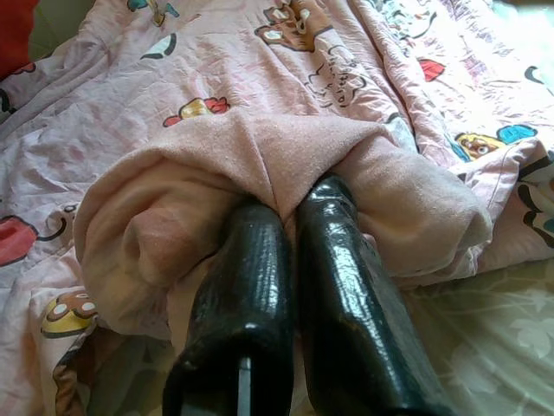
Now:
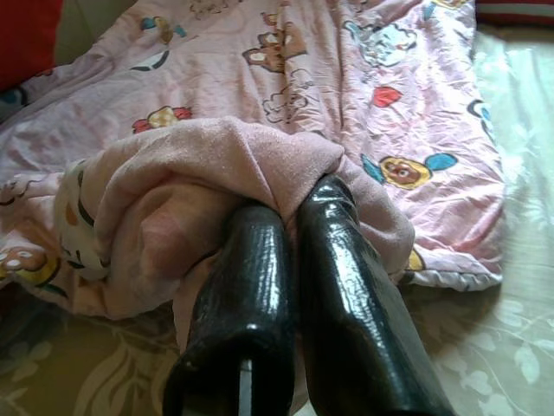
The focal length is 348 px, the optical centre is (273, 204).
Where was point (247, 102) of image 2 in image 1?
[287, 86]
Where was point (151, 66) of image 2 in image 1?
[163, 52]
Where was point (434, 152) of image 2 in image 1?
[504, 125]
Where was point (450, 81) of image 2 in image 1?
[494, 49]
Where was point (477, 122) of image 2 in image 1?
[542, 89]
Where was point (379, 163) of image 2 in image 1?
[456, 141]
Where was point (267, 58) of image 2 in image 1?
[285, 36]
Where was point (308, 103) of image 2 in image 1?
[366, 83]
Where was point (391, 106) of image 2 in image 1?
[438, 79]
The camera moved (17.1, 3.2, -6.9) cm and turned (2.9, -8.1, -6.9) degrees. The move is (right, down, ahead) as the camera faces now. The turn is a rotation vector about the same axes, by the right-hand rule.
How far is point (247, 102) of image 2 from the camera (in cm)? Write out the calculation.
In image 1: (287, 86)
Lens distortion: small
Without the rotation = (287, 86) rotated by (-2.9, 8.1, 6.9) degrees = (349, 109)
Disparity in x = 349 − 247 = 102 px
Pixels from centre = 349 − 273 = 76 px
Depth = (focal length × move right − pixels from centre × move ahead) / disparity = (348 × 17.1 − 76 × (-6.9)) / 102 = (5950.8 − (-524.4)) / 102 = 6475.2 / 102 = 63.5 cm
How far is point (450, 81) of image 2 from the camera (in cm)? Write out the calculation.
In image 1: (494, 49)
Lens distortion: small
Without the rotation = (494, 49) rotated by (-2.9, 8.1, 6.9) degrees = (583, 87)
Disparity in x = 583 − 450 = 133 px
Pixels from centre = 583 − 273 = 310 px
Depth = (focal length × move right − pixels from centre × move ahead) / disparity = (348 × 17.1 − 310 × (-6.9)) / 133 = (5950.8 − (-2139)) / 133 = 8089.8 / 133 = 60.8 cm
